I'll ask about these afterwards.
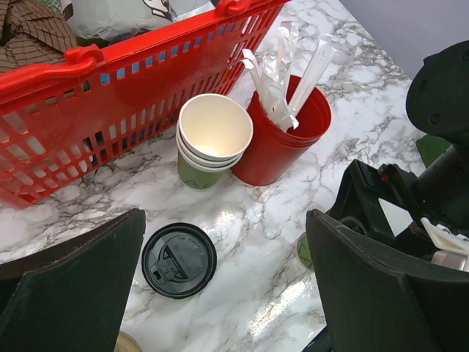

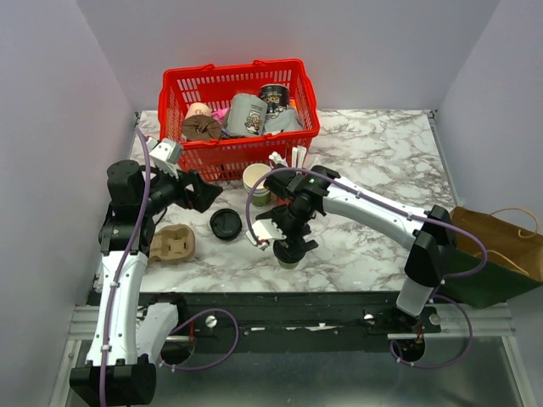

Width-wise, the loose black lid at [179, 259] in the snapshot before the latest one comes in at 9.2 centimeters.
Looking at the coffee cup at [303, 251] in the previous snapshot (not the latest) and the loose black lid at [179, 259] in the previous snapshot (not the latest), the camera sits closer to the loose black lid.
